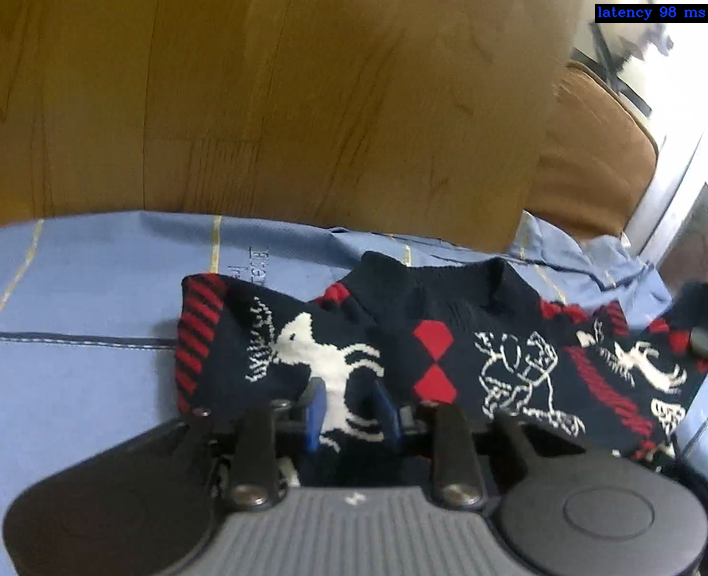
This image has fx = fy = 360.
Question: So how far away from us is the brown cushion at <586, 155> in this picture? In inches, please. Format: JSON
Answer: {"estimate_in": 14.4}

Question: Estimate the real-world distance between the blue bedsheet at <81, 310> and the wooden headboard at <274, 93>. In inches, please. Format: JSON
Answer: {"estimate_in": 7.8}

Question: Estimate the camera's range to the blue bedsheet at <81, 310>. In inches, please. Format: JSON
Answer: {"estimate_in": 6.9}

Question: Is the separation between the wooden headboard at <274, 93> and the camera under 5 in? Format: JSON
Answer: {"estimate": false}

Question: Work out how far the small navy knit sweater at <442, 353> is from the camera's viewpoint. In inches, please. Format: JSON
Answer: {"estimate_in": 7.3}

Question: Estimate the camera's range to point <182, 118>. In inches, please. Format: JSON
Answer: {"estimate_in": 8.8}

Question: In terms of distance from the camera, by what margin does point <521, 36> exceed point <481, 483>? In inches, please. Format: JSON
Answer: {"estimate_in": 7.5}

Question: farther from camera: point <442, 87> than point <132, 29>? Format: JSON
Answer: {"estimate": true}

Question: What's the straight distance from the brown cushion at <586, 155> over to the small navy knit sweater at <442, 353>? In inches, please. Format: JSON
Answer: {"estimate_in": 14.2}

